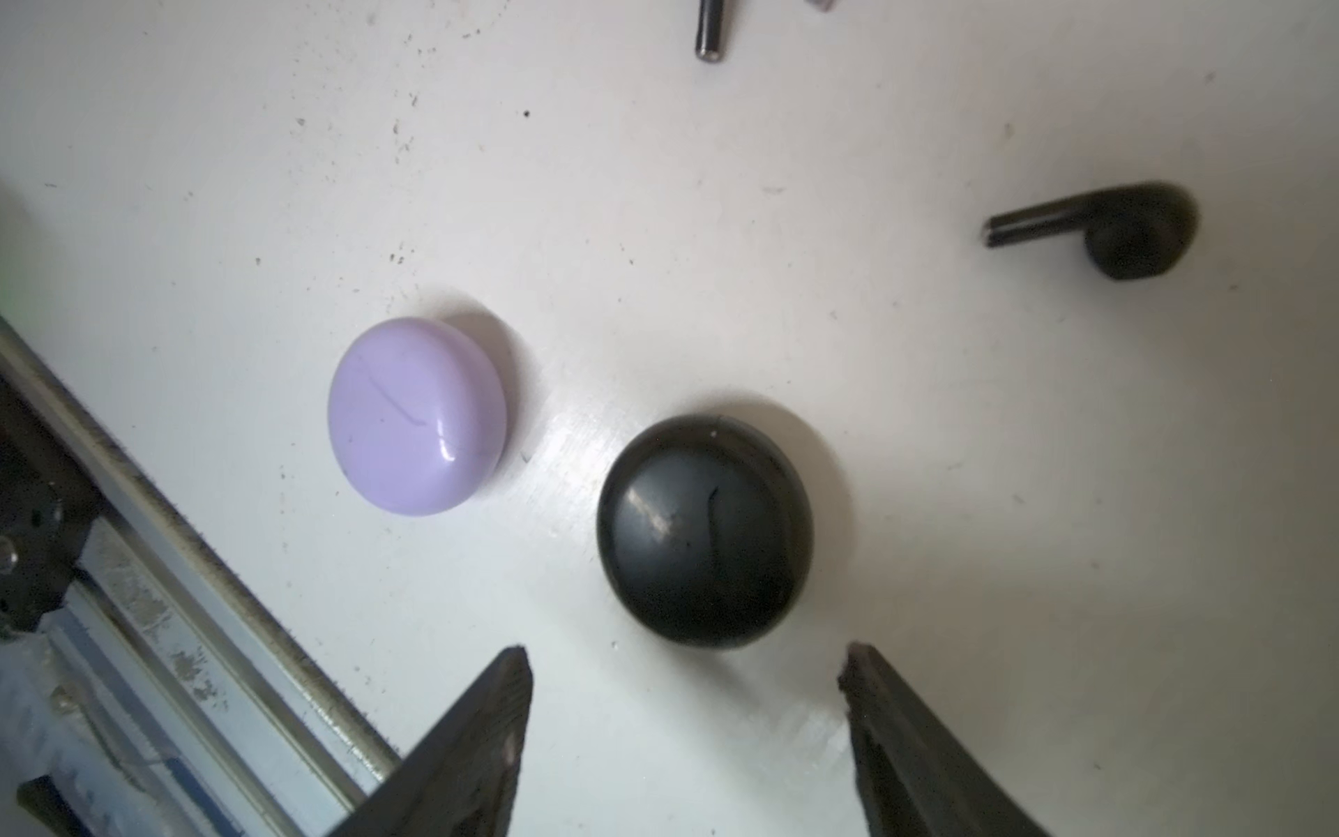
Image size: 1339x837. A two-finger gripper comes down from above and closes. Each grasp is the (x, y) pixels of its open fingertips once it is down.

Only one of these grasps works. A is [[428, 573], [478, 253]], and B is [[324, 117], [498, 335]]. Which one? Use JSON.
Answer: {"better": "A", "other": "finger_hits_object"}

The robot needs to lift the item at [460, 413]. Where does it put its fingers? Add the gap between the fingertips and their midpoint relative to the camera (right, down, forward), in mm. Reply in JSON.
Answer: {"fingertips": [[431, 280], [451, 548]], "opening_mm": 71, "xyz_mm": [-69, 3, 132]}

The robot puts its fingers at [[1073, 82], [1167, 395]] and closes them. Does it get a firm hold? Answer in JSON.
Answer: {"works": true}

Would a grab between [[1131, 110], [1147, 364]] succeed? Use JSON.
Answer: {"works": true}

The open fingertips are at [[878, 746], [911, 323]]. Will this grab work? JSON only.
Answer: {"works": false, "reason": "misses"}

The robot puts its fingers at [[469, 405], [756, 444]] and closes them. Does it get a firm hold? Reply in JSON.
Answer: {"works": false, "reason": "finger_hits_object"}

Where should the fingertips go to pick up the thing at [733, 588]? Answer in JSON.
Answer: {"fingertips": [[601, 417], [825, 637]]}

